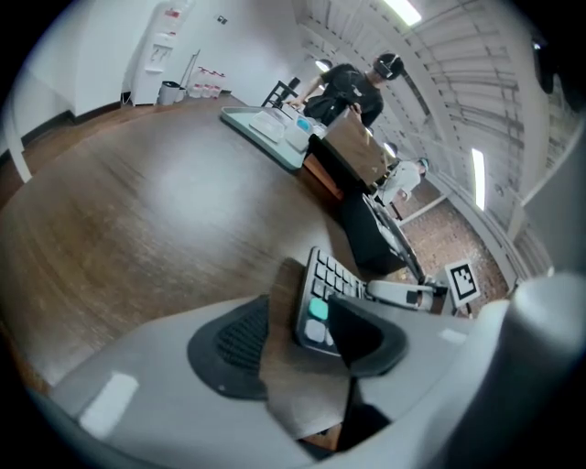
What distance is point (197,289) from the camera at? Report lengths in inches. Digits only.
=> 3.8
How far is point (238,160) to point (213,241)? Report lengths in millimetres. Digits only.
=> 156
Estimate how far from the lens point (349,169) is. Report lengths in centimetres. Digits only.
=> 35.5
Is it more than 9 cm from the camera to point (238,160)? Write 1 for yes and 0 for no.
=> 1
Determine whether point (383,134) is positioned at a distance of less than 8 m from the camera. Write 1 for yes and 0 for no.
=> 1
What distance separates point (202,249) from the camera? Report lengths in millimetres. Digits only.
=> 115
